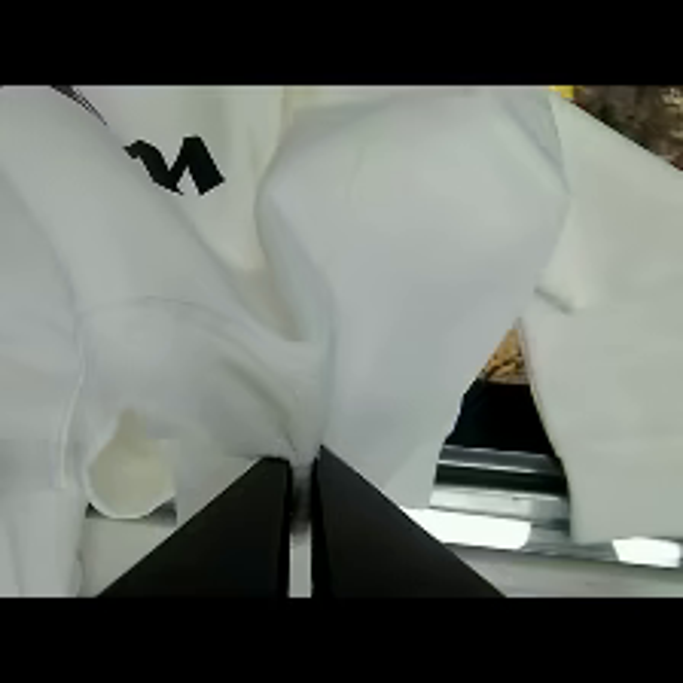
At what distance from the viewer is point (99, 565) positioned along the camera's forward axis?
483mm

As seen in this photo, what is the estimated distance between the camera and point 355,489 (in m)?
0.171

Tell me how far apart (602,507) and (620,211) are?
16.2 centimetres

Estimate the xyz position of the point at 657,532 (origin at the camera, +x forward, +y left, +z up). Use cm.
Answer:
(39.4, -20.3, -8.7)

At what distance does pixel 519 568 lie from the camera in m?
0.428

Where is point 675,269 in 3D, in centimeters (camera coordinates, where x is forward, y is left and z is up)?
(36.1, -19.5, 5.5)

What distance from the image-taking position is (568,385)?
1.258 feet

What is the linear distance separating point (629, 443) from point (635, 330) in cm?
6.2

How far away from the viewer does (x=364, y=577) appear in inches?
5.30

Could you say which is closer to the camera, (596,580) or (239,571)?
(239,571)

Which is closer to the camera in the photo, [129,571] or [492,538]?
[129,571]

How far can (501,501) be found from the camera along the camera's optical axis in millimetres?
417

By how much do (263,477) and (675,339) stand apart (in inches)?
11.45

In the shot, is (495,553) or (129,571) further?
(495,553)

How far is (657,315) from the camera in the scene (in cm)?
36.9

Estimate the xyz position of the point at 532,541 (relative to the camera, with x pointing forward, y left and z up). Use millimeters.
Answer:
(421, -142, -99)

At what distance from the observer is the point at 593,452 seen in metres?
0.388

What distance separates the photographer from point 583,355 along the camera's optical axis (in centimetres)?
37.9

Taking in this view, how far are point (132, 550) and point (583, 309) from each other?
0.324m

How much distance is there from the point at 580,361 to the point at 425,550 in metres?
0.273

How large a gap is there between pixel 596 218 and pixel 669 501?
6.40 inches
